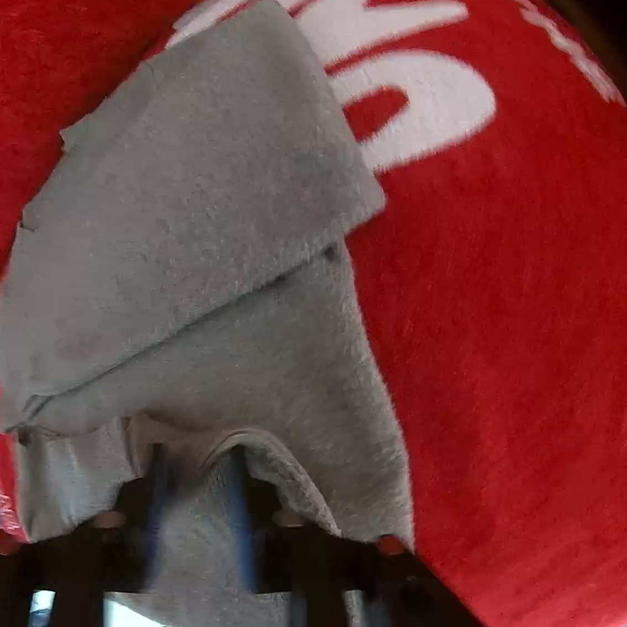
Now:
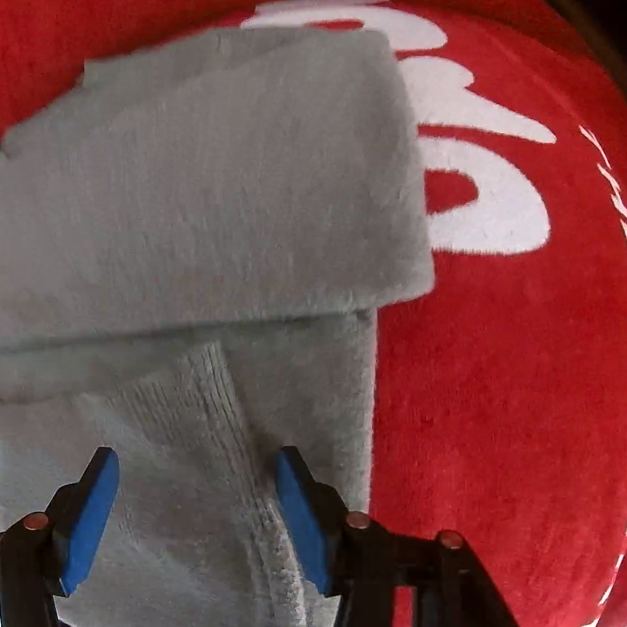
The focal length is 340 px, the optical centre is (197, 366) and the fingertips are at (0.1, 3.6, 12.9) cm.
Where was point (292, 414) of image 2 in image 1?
[302, 370]
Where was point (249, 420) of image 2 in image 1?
[268, 388]
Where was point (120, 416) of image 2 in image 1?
[166, 415]
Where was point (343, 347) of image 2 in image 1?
[320, 291]
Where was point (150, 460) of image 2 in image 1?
[198, 445]
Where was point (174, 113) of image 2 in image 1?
[136, 147]
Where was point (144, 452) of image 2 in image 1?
[191, 439]
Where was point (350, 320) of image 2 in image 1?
[318, 264]
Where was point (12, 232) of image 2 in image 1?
[52, 291]
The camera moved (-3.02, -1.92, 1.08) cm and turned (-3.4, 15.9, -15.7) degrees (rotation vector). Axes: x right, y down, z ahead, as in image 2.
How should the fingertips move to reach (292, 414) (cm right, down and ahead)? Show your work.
Same point in image 1: (302, 370)
Lens distortion: small
Corrected for the turn = (302, 370) rotated by (3.4, -15.9, 15.7) degrees = (204, 365)
Parallax in x = 204 - 292 = -88 px
Pixels from centre = 204 - 197 = 7 px
Depth = (focal length * move right - pixels from centre * move ahead) / parallax = (340 * (-3.02) - 7 * 1.08) / (-88) = (-1026.8 - 7.56) / (-88) = -1034.36 / (-88) = 11.8 cm
Right of the camera = (x - centre x) * depth / focal length = (292 - 197) * 11.8 / 340 = 3.3 cm
Down from the camera = (y - centre y) * depth / focal length = (414 - 366) * 11.8 / 340 = 1.7 cm
From the fingertips = (right, down, depth) - fingertips = (3.3, 1.7, 11.8) - (0.1, 3.6, 12.9) = (3.2, -1.9, -1.1) cm
Between the fingers? no
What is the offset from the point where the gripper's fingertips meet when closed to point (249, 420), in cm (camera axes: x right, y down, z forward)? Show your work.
Same point in image 1: (268, 388)
Lens distortion: small
Corrected for the turn = (268, 388) rotated by (3.4, -15.9, 15.7) degrees = (168, 373)
Parallax in x = 168 - 249 = -81 px
Pixels from centre = 168 - 197 = -29 px
Depth = (focal length * move right - pixels from centre * move ahead) / parallax = (340 * (-3.02) - (-29) * 1.08) / (-81) = (-1026.8 - (-31.32)) / (-81) = -995.48 / (-81) = 12.3 cm
Right of the camera = (x - centre x) * depth / focal length = (249 - 197) * 12.3 / 340 = 1.9 cm
Down from the camera = (y - centre y) * depth / focal length = (420 - 366) * 12.3 / 340 = 2.0 cm
From the fingertips = (right, down, depth) - fingertips = (1.9, 2.0, 12.3) - (0.1, 3.6, 12.9) = (1.8, -1.6, -0.6) cm
Between the fingers? maybe
